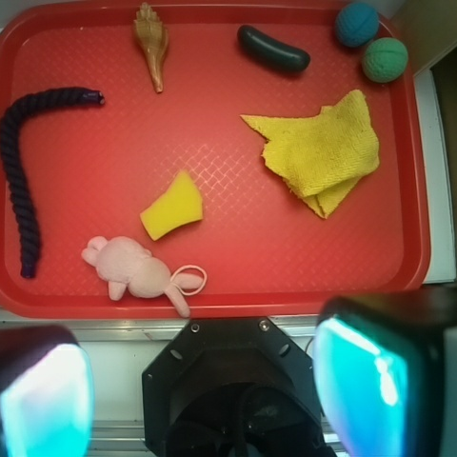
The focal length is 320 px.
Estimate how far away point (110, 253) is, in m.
0.268
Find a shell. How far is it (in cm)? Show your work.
Location: (151, 43)
Opposite edges: (142, 51), (168, 42)
Size in pixels = sqrt((168 - 142)**2 + (51 - 42)**2) = 28 px
Actual size ~ 2.5 cm
Depth = focal length * actual size / size in pixels = 320 * 2.5 / 28 = 28.6 cm
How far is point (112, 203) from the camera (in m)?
0.291
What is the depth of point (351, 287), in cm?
29.4
